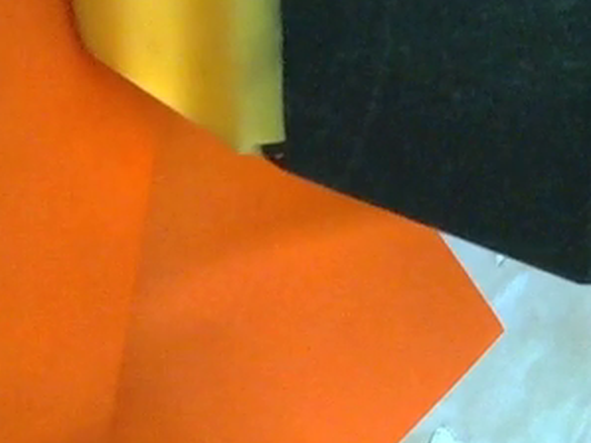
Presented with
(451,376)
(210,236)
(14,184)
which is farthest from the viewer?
(451,376)

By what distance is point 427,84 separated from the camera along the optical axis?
72 mm

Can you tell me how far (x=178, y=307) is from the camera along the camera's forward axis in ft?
0.392

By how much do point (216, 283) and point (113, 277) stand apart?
18mm

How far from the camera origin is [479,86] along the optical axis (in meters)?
0.071

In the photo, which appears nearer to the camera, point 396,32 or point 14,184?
point 396,32

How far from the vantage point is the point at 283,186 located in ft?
0.422

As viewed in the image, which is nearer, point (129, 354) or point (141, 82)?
point (141, 82)

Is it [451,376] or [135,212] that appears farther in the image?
[451,376]

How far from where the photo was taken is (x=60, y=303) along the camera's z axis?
0.106 m

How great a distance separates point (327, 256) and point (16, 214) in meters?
0.056

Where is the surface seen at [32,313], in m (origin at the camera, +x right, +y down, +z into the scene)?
(-0.035, 0.012, 0.104)

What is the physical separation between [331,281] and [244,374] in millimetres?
23

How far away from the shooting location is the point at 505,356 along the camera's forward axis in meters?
0.183

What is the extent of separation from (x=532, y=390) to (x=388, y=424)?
55 mm

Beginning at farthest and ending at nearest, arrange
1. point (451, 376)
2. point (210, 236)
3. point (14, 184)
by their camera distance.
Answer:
point (451, 376), point (210, 236), point (14, 184)

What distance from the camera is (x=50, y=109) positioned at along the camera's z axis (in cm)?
10.0

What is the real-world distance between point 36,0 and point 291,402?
79mm

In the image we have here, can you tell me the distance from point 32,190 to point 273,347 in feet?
0.168

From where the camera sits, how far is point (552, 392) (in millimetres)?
200

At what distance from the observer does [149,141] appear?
0.111m

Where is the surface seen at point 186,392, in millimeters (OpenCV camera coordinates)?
(-17, 27, 123)

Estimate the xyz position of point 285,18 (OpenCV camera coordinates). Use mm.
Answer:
(-1, -19, 73)
